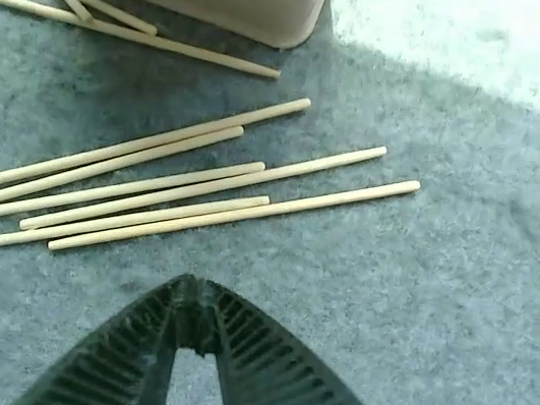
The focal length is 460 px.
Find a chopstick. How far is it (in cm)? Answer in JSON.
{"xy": [401, 188], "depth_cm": 24.0}
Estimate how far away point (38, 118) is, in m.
0.25
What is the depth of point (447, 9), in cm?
26.2
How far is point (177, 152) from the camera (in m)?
0.24
